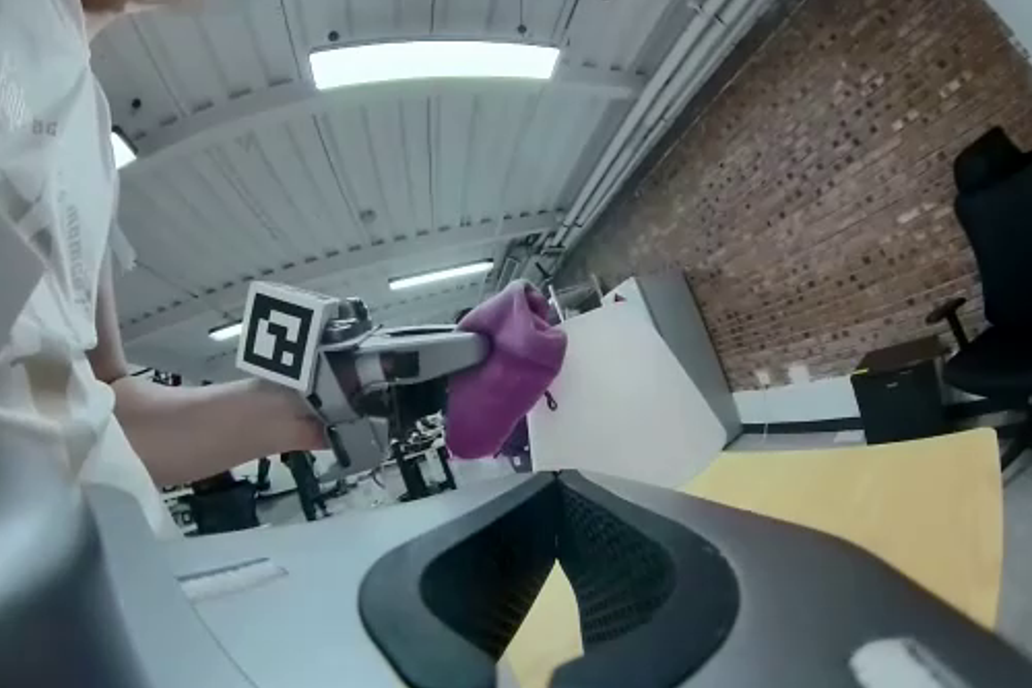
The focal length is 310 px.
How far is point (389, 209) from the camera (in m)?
2.54
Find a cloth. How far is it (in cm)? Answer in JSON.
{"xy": [506, 368], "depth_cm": 23.7}
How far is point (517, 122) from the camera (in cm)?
216.6
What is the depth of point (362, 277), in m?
3.37
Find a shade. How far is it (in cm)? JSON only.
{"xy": [622, 385], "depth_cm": 26.7}
